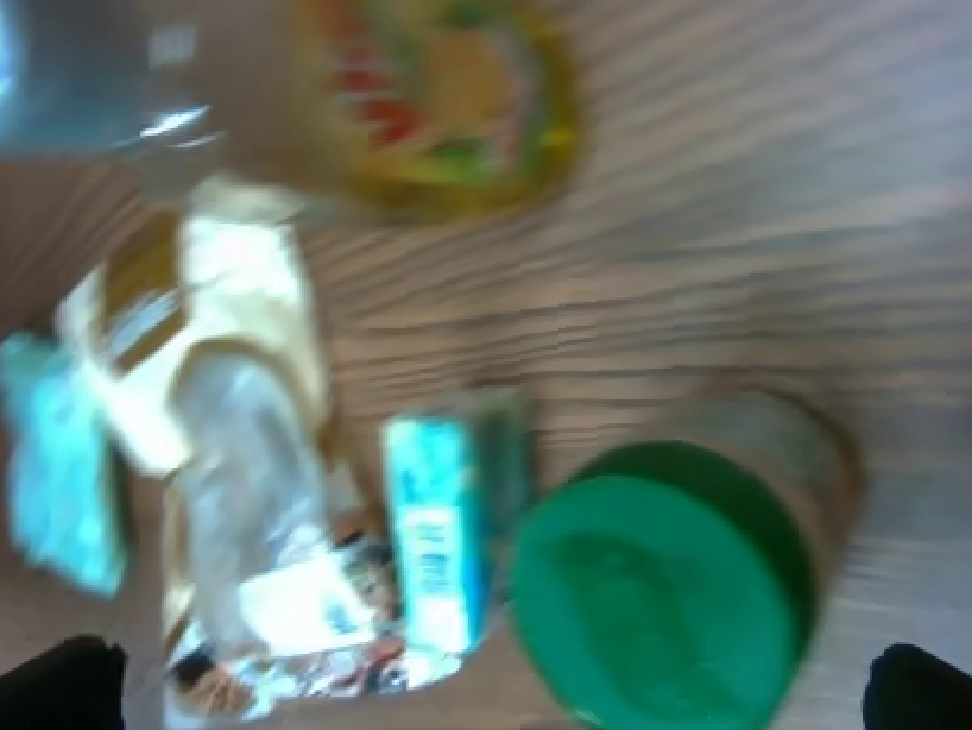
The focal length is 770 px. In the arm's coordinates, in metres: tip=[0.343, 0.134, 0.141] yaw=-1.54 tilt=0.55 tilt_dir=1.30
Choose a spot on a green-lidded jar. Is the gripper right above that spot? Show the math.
Green-lidded jar: at (676, 548)
Spot straight below the gripper: (696, 488)
Gap right in the image: about -0.001 m
Gap up in the image: about -0.011 m
Image right, in the arm's axes = (cos(yaw), sin(yaw)) = (cos(-1.54), sin(-1.54)) = (0.031, -1.000)
Image up, in the arm's axes = (-sin(yaw), cos(yaw)) = (1.000, 0.031)
Move = gap right * image right + gap up * image up = -0.001 * (0.031, -1.000) + (-0.011) * (1.000, 0.031) = (-0.011, 0.001) m
New position = tip + move = (0.343, 0.134) + (-0.011, 0.001) = (0.332, 0.135) m
Length of the move = sqrt((-0.011)^2 + 0.001^2) = 0.011 m
Lined up (within 0.02 m)? 0.011 < 0.02, so yes
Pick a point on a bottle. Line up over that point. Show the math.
Bottle: at (360, 89)
Spot straight below the gripper: (696, 488)
Gap right in the image: about -0.066 m
Gap up in the image: about 0.076 m
Image right, in the arm's axes = (cos(yaw), sin(yaw)) = (cos(-1.54), sin(-1.54)) = (0.031, -1.000)
Image up, in the arm's axes = (-sin(yaw), cos(yaw)) = (1.000, 0.031)
Move = gap right * image right + gap up * image up = -0.066 * (0.031, -1.000) + 0.076 * (1.000, 0.031) = (0.074, 0.068) m
New position = tip + move = (0.343, 0.134) + (0.074, 0.068) = (0.417, 0.202) m
Length of the move = sqrt(0.074^2 + 0.068^2) = 0.100 m
Lined up to begin with (within 0.02 m)? 0.100 >= 0.02, so no
